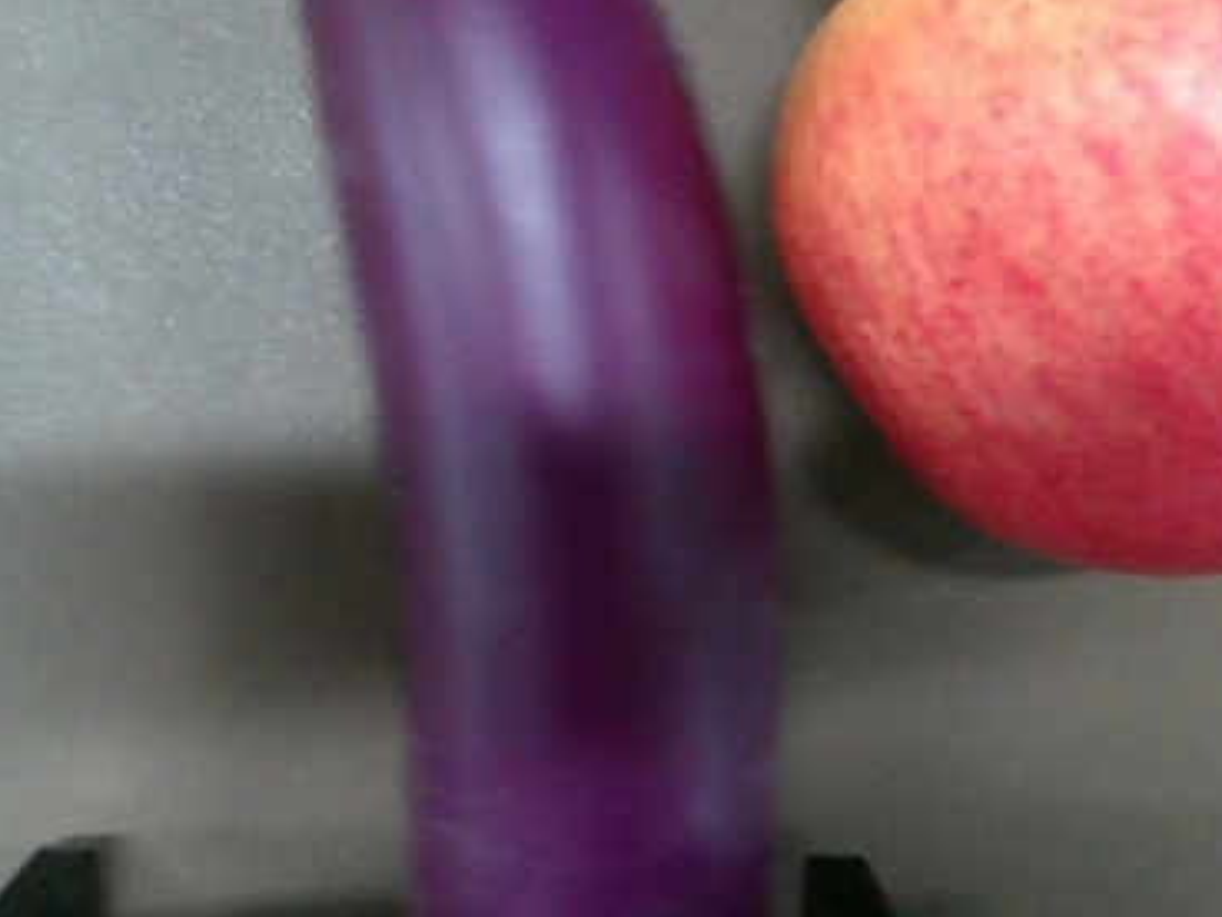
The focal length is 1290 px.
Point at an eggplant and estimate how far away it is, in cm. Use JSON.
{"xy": [542, 493], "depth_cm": 11.4}
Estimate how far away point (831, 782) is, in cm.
16.5
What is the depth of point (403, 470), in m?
0.12
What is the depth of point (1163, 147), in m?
0.10
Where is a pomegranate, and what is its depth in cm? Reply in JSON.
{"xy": [1190, 141], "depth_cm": 9.7}
